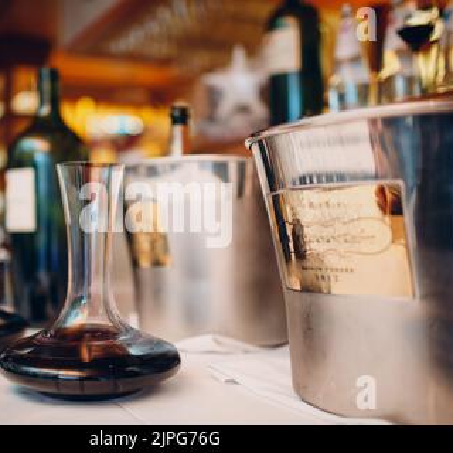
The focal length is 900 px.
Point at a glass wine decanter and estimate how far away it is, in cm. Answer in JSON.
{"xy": [88, 307], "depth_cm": 92.2}
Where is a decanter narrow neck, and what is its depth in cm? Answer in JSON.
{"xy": [89, 244], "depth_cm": 91.9}
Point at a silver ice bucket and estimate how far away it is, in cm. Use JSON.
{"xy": [203, 249], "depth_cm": 107.0}
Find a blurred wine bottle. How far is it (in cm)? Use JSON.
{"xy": [40, 207], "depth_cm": 130.8}
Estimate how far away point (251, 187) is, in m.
1.073
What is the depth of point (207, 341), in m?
1.067
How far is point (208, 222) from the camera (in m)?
1.066
